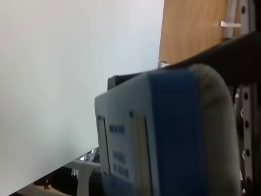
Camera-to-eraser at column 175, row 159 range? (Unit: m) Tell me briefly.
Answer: 0.102 m or so.
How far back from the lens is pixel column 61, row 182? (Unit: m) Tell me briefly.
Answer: It's roughly 1.117 m from the lens.
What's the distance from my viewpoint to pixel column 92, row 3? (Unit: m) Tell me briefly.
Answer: Close to 0.555 m.
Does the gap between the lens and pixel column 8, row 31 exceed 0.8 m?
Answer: No
